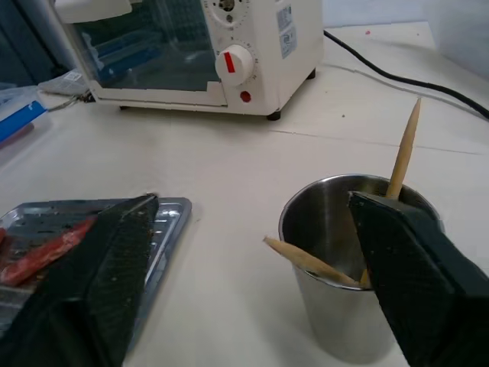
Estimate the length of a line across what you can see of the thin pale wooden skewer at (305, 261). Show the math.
True size ~ 3.9 cm
Edge pixels: (264, 238), (347, 284)
Size in pixels = sqrt((347 - 264)**2 + (284 - 238)**2) = 95 px
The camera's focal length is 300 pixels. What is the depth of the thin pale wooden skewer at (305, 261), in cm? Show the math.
Distance from the camera = focal length * true size / size in pixels = 300 * 3.9 / 95 = 12.3 cm
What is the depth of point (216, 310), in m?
0.21
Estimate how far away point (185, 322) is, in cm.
20.6
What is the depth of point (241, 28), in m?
0.30
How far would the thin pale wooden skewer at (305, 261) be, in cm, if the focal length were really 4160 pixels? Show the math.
Distance from the camera = focal length * true size / size in pixels = 4160 * 3.9 / 95 = 170.8 cm
